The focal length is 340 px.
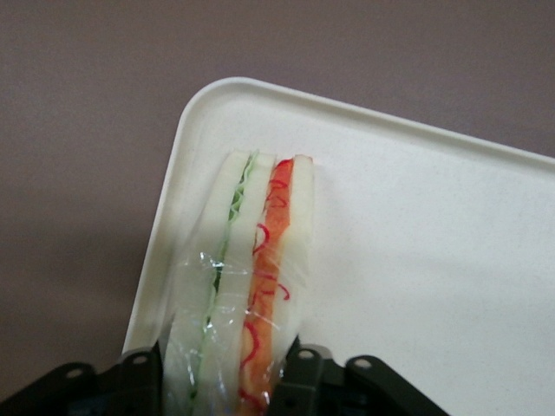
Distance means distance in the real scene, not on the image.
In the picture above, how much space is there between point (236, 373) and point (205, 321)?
0.065 feet

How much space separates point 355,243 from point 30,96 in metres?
0.218

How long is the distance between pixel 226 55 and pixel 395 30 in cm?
10.4

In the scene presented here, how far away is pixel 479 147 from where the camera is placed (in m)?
0.203

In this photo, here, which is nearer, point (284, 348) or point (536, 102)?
point (284, 348)

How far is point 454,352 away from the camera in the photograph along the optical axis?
0.204 meters

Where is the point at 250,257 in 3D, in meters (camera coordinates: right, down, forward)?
(-0.011, 0.017, 0.130)

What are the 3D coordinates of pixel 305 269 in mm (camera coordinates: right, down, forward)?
(11, 23, 137)

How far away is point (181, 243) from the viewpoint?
0.200 m

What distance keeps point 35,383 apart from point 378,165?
186 mm

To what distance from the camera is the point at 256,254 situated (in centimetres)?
13.1

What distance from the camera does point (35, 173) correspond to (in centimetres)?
20.5

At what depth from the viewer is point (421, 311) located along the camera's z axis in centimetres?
20.4

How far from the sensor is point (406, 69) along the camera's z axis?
0.670ft

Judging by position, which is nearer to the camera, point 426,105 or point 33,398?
point 33,398

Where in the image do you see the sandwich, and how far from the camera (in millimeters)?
(247, 276), 125 millimeters

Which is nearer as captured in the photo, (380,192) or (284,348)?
(284,348)

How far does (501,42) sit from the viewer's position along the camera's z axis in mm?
204

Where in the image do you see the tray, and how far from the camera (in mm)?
(434, 261), 204 mm
